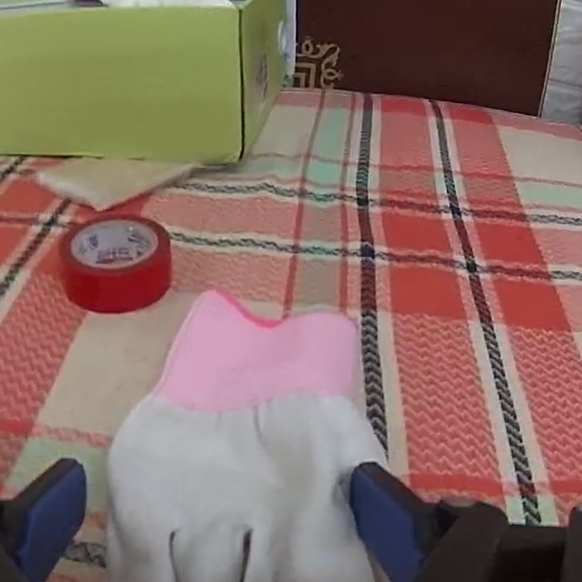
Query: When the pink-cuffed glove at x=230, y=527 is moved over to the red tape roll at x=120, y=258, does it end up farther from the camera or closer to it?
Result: Farther
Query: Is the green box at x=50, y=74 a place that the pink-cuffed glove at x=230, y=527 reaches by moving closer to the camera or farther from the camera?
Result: Farther
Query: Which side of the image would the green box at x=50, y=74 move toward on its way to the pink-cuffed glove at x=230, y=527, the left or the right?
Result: Right
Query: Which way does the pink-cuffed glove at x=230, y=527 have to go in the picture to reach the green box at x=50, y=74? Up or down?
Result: Up
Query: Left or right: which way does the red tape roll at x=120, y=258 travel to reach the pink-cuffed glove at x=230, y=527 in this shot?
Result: Right
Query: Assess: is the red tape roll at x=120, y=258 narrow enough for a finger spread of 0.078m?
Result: Yep
